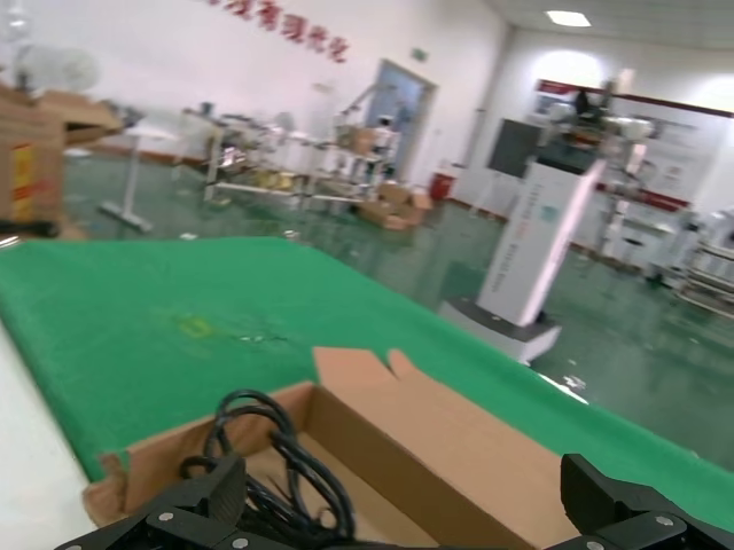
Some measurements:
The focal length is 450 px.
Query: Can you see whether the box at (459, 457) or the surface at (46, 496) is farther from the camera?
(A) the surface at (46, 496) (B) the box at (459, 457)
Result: B
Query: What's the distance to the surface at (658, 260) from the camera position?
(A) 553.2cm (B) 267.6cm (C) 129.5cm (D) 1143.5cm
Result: A
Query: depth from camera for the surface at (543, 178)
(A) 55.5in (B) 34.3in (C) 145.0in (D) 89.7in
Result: D
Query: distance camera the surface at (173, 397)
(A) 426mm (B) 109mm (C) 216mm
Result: A
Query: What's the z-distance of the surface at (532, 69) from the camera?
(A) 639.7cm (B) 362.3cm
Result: A
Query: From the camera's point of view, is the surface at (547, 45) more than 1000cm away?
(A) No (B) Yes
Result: A
